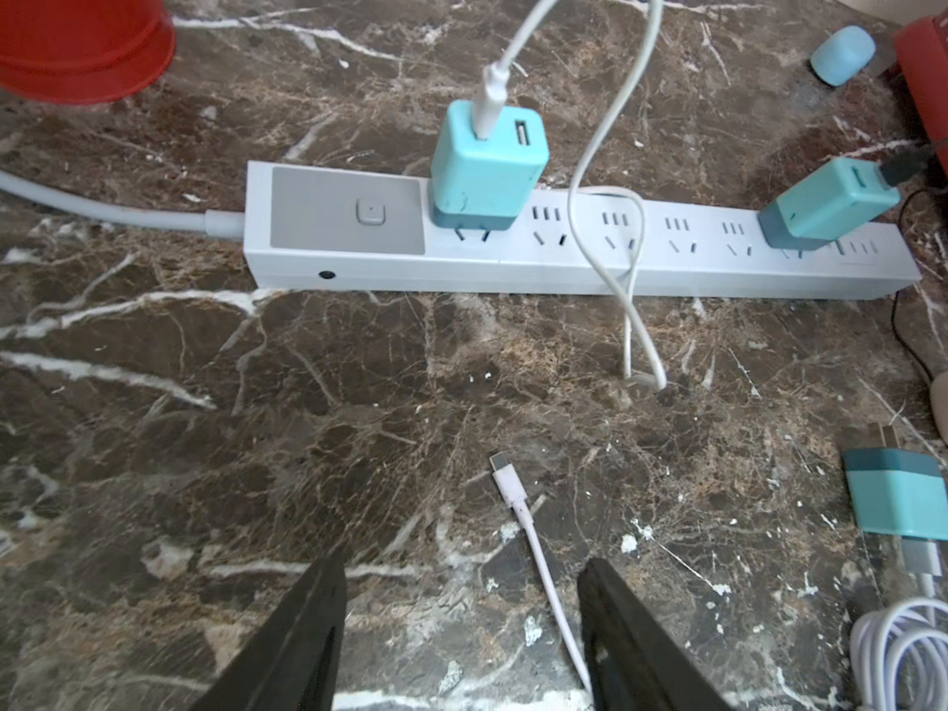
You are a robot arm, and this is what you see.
Suppose I flip the picture like a mirror. Where does the power strip land relative to the teal charger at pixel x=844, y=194: right or left? right
The gripper is over the power strip and must go to the teal charger. Which way across the image should it move, left or right? right
